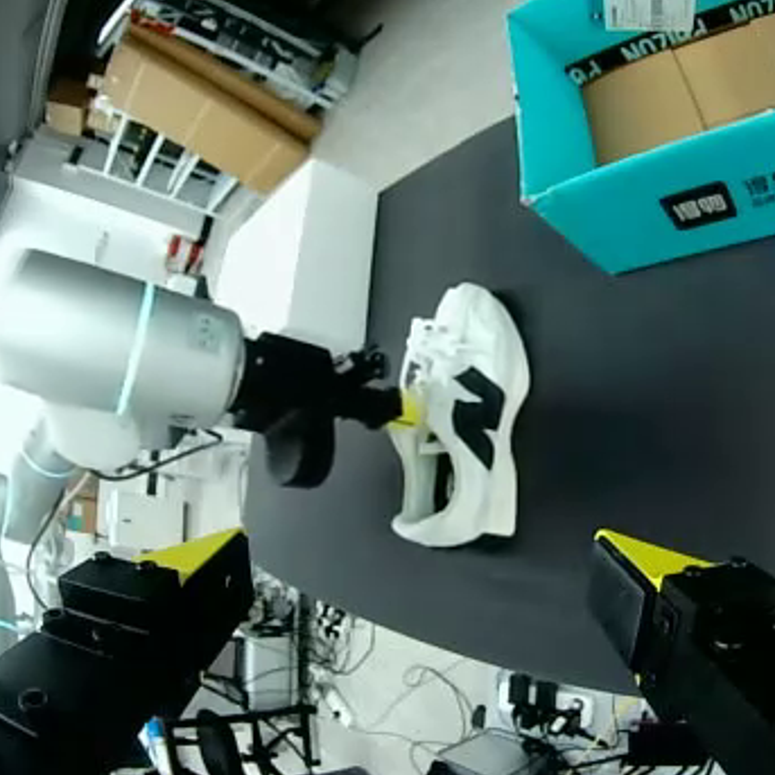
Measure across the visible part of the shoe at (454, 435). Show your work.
Actual span ≈ 27.6 cm
Edge pixels: (444, 545), (470, 286)
Span in the image = √((470 − 444)² + (545 − 286)²) = 260 px
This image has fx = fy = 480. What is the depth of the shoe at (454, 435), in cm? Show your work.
Depth = focal length × actual span / span in the image = 480 × 27.6 / 260 = 51.0 cm
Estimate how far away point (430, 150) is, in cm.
212.0
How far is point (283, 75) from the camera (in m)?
2.978
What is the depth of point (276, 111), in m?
3.100
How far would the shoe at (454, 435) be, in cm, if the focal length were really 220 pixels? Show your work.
Depth = focal length × actual span / span in the image = 220 × 27.6 / 260 = 23.4 cm
